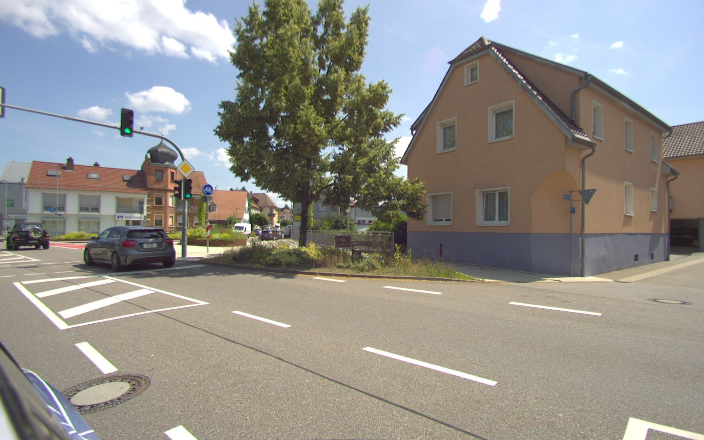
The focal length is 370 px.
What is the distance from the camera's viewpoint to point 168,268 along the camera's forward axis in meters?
12.7

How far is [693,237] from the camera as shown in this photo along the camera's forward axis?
102 ft

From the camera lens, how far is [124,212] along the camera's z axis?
47820 millimetres

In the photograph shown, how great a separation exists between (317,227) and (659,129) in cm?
4252

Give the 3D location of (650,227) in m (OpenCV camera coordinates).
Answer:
(14.77, 0.42, 17.78)

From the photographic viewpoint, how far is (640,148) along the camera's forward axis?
17150mm

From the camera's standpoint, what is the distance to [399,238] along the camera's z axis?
19308 millimetres

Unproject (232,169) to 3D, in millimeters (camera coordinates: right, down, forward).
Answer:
(-5095, -2148, 16316)

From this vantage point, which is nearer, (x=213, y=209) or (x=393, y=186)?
(x=393, y=186)

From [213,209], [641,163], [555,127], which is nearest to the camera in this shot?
[555,127]

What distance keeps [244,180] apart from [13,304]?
10.3m

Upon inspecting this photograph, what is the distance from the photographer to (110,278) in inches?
405

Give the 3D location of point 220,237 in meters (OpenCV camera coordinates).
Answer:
(-8.66, 1.28, 25.23)

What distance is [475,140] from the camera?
15341 millimetres

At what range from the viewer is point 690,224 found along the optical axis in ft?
108

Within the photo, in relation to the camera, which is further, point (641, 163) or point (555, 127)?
point (641, 163)

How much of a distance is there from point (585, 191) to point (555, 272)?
116 inches

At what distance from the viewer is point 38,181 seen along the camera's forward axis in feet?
142

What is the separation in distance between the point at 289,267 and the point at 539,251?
899 cm

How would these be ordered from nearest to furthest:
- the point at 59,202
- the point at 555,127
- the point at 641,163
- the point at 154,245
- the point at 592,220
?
the point at 154,245
the point at 555,127
the point at 592,220
the point at 641,163
the point at 59,202

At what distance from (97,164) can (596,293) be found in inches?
2337

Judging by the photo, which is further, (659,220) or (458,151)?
(659,220)

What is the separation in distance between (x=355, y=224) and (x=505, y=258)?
46478 millimetres
